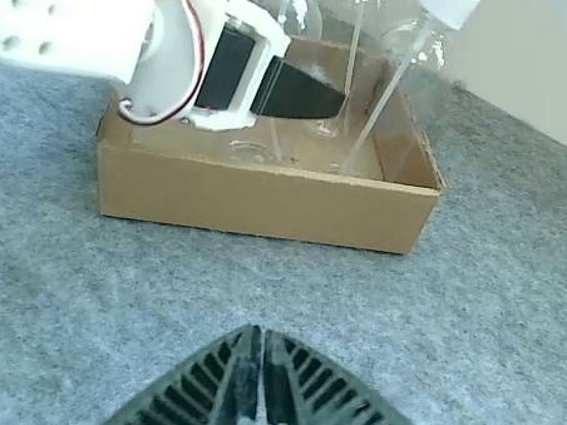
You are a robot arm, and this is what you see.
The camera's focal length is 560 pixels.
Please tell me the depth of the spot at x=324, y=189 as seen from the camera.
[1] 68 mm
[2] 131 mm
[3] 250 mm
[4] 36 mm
3
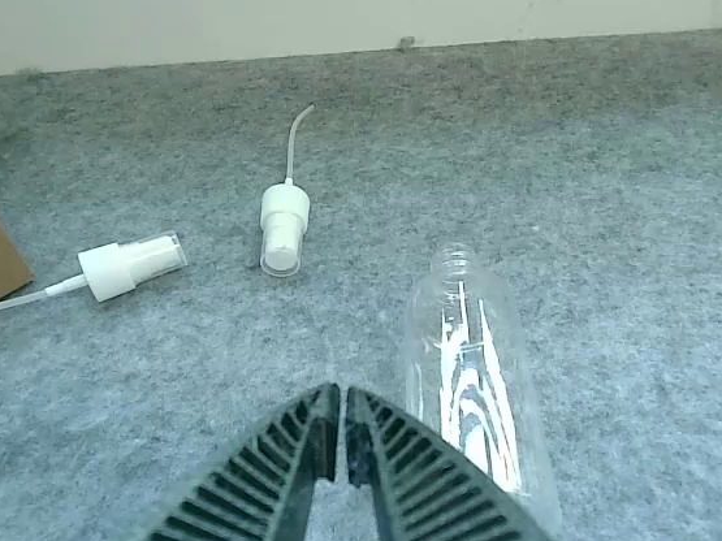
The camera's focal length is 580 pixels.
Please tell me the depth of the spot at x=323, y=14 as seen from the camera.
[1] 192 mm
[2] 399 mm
2
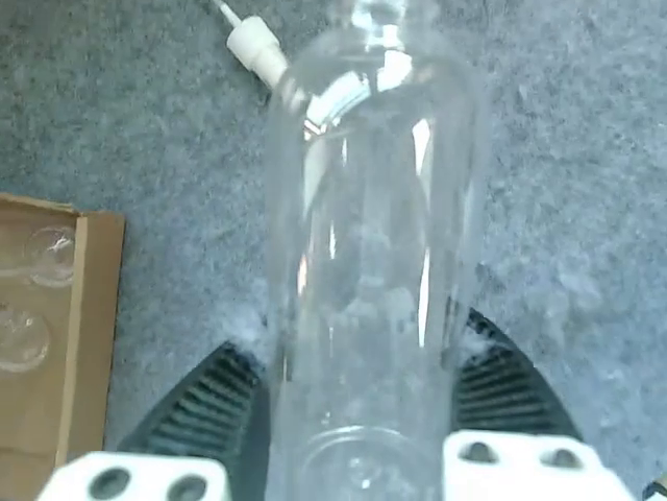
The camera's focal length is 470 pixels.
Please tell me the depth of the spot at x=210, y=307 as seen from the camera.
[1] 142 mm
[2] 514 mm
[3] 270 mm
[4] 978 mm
3
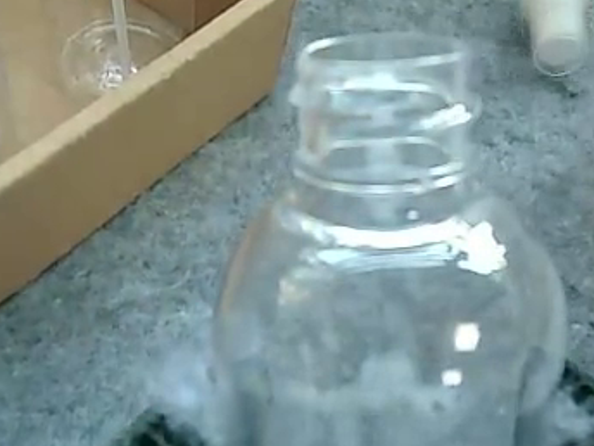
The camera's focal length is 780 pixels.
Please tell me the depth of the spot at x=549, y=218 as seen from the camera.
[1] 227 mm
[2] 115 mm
1
